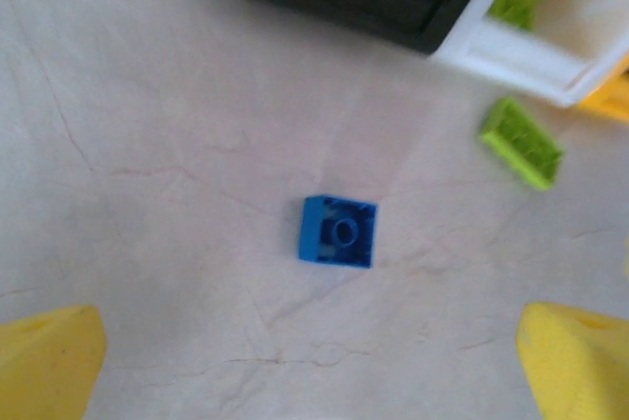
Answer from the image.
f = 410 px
In which lateral direction, left or right, does the small blue brick at column 338, row 231 sit relative to the gripper? Use a full sentence.
From the hand's current position, the small blue brick at column 338, row 231 is to the right.

By how much, and which way, is the lime green flat brick at column 520, row 141 off to the side of the gripper? Use a full sentence.
To be in line with the lime green flat brick at column 520, row 141, the fingertips should slide 14.0 cm right.

fingertips to the lime green flat brick at column 520, row 141, forward component along the gripper's pointing direction only? Use a full sentence.
Looking down the gripper's axis, the fingertips are behind the lime green flat brick at column 520, row 141 by 18.2 cm.

How far is the small blue brick at column 338, row 231 in front of your fingers, counting only the gripper's forward direction? Use a full sentence.
Measured along the approach axis, the fingertips are short of the small blue brick at column 338, row 231 by 9.6 cm.

